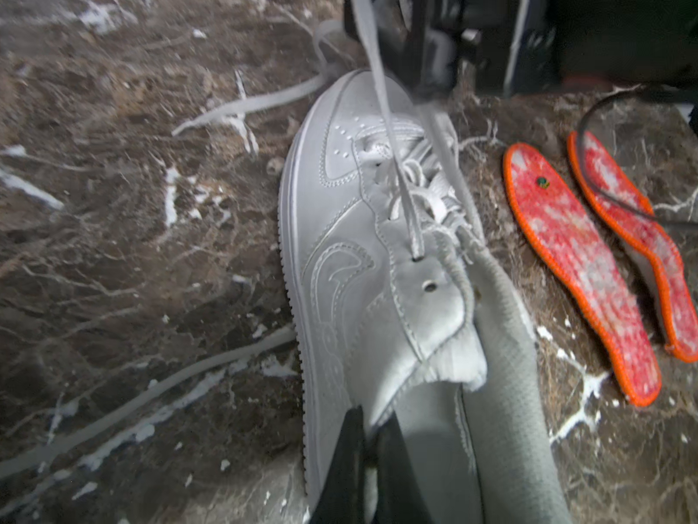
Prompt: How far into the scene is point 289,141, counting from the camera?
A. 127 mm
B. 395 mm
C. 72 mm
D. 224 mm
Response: D.

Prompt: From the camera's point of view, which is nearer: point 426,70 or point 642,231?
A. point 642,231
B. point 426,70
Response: B.

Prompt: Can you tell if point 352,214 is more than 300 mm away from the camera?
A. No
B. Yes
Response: A.

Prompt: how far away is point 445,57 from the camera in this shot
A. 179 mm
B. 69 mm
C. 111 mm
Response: C.

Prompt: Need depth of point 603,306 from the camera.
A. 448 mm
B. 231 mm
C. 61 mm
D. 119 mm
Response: B.

